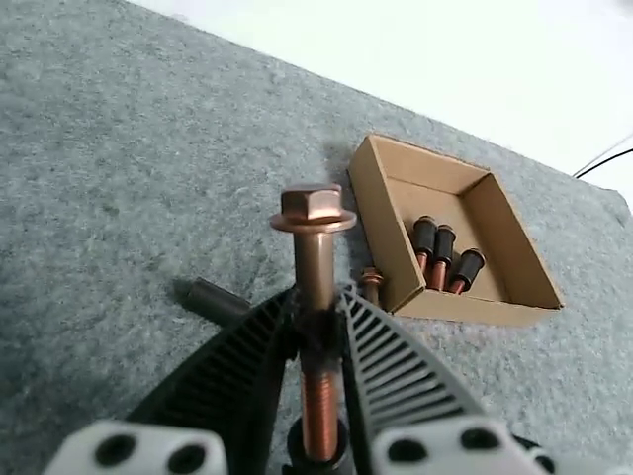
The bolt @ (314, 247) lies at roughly 10.8 centimeters from the camera.
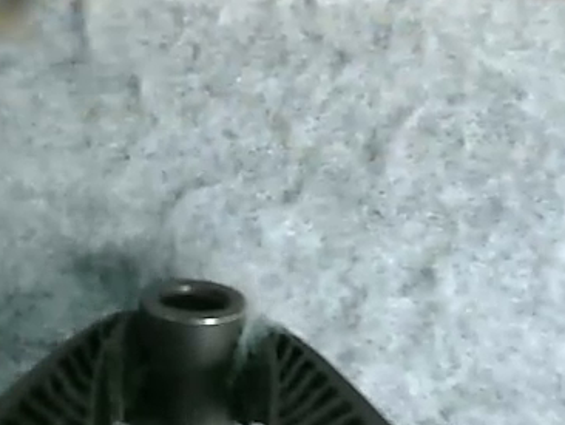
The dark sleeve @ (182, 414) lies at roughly 11.3 centimeters from the camera.
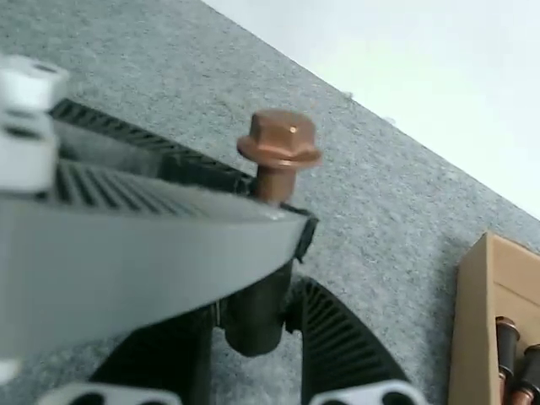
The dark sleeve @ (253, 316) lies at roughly 10.7 centimeters from the camera.
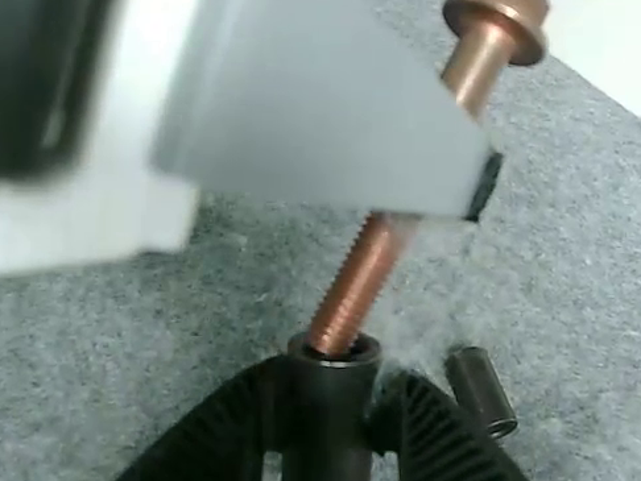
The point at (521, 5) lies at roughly 10.0 centimeters from the camera.
